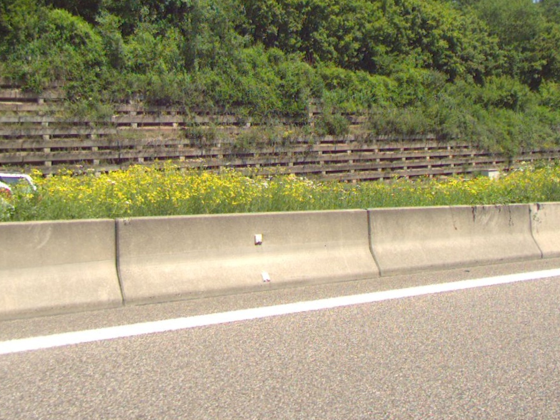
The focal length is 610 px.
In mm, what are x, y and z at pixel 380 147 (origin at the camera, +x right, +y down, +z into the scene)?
(6487, -3995, 41009)

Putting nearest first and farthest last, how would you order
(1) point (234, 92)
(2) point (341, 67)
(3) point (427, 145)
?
(1) point (234, 92) → (2) point (341, 67) → (3) point (427, 145)

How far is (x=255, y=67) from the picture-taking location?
36386 millimetres

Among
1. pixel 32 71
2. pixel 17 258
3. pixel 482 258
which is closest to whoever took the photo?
pixel 17 258

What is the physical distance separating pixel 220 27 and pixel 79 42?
8877mm

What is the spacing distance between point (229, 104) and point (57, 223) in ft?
96.8

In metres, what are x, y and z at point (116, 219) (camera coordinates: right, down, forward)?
(-1.66, 0.09, 6.10)

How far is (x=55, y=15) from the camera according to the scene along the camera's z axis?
1130 inches

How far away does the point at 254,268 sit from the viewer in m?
6.92

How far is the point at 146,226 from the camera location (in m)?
6.28

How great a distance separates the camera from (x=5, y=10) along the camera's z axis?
27106 millimetres

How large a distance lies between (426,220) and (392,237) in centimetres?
68

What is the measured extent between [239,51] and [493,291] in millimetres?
30113

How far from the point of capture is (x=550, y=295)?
23.7 feet

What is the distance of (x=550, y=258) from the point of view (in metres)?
9.81

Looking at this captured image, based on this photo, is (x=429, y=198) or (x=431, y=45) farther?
(x=431, y=45)

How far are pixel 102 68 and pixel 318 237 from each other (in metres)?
25.3

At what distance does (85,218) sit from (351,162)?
34183mm

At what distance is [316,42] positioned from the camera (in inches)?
1902

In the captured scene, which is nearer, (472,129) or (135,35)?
(135,35)

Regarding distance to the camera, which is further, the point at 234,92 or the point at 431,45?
the point at 431,45

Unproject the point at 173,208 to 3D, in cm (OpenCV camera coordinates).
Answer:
(-125, -2, 710)

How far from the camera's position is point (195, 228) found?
262 inches
